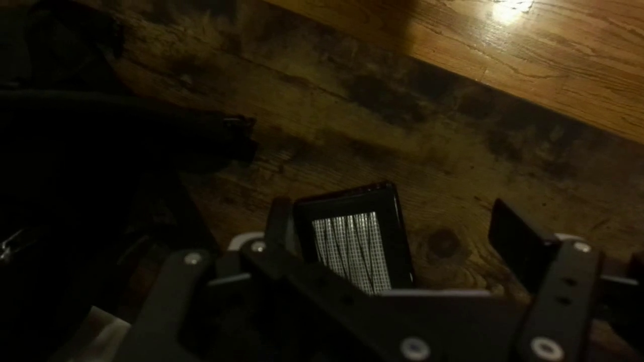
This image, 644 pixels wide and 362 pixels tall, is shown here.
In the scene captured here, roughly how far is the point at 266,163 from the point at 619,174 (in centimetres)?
29.0

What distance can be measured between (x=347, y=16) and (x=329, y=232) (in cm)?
89.8

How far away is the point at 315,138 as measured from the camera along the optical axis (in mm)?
326

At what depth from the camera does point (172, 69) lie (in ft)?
1.119

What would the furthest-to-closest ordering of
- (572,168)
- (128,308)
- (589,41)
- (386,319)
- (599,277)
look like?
(589,41) > (128,308) > (572,168) > (599,277) > (386,319)

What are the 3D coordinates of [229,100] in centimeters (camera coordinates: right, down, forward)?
(-8.6, -7.4, 33.6)

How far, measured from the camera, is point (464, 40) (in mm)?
1014

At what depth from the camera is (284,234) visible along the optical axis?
12.7 centimetres

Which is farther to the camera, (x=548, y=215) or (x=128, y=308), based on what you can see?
(x=128, y=308)

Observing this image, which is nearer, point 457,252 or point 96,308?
point 457,252

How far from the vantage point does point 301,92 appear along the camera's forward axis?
32.3cm

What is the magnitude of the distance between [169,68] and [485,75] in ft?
3.023

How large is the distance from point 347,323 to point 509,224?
99 mm

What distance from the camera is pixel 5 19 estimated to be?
29.5cm

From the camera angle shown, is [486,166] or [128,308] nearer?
[486,166]

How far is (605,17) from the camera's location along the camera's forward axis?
94.5cm

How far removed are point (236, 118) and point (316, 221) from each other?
111mm

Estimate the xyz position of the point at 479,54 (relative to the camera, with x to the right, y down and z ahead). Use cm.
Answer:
(42.8, -35.2, 101.4)

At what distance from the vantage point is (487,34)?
1001 mm

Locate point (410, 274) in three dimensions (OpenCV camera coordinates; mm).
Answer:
(73, 78, 309)

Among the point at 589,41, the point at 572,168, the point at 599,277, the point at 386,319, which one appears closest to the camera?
the point at 386,319

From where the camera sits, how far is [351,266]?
312mm

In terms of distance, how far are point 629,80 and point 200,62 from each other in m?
1.118
